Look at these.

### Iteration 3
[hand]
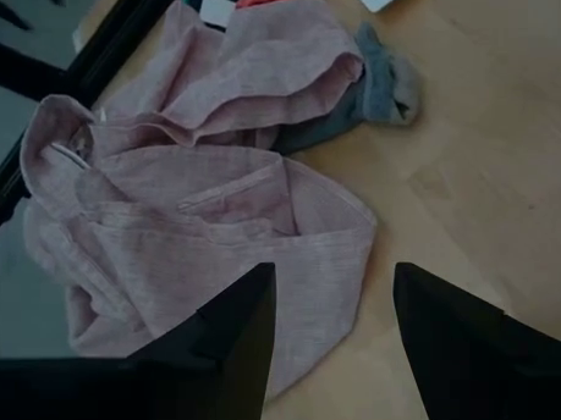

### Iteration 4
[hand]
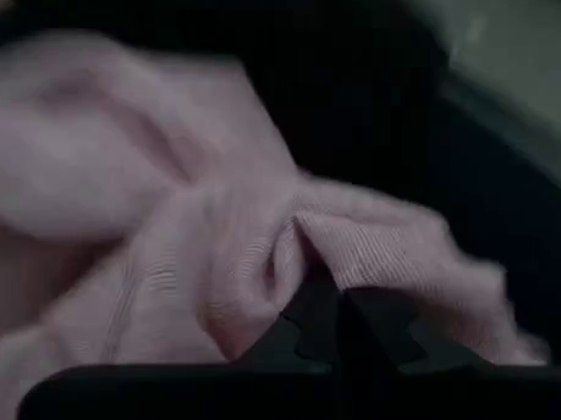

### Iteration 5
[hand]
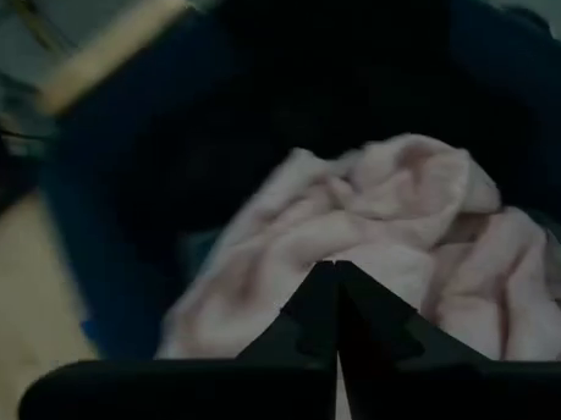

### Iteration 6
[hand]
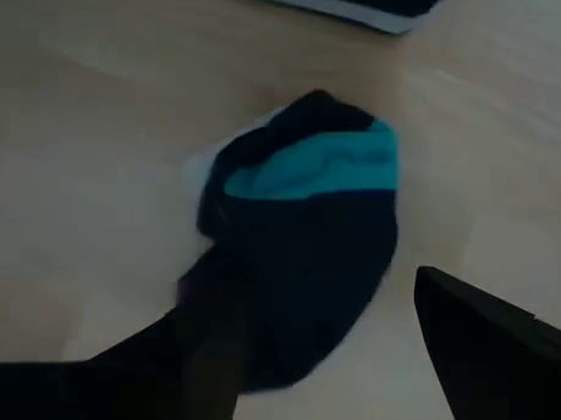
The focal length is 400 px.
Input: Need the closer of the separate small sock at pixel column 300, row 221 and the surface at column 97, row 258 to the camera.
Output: the separate small sock at pixel column 300, row 221
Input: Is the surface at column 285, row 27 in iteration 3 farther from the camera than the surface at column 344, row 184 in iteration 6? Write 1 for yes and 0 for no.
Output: 1
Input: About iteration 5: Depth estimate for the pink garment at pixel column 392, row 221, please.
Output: about 23.6 cm
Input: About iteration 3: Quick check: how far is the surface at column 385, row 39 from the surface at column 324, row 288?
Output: about 18.1 cm
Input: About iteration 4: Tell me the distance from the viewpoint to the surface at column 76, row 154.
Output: about 16.4 cm
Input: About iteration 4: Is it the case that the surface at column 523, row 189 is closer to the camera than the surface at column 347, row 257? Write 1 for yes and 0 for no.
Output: 0
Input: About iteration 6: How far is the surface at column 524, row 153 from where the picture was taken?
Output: about 15.0 cm
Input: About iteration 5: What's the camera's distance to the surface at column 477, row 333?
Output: about 19.8 cm
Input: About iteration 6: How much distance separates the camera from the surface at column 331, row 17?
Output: about 15.7 cm
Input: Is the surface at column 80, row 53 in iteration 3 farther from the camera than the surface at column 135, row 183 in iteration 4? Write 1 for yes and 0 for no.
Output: 1
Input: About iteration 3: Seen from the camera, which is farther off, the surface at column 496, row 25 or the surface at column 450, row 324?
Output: the surface at column 496, row 25
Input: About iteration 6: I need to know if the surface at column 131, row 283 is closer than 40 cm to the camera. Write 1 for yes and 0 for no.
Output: 1
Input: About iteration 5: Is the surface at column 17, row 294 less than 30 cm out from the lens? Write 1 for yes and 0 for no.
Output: 0
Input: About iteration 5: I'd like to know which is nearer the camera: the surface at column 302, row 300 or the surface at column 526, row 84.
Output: the surface at column 302, row 300
